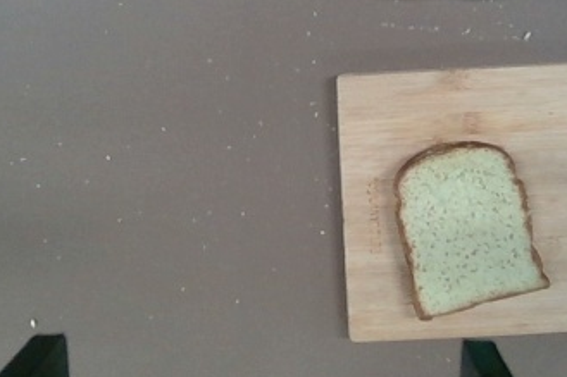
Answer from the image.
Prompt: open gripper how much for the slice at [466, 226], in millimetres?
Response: 105 mm

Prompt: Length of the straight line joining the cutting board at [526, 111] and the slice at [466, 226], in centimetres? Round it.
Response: 11 cm

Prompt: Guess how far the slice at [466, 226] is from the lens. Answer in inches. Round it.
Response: 22 in

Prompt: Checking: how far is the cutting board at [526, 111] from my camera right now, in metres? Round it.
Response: 0.55 m

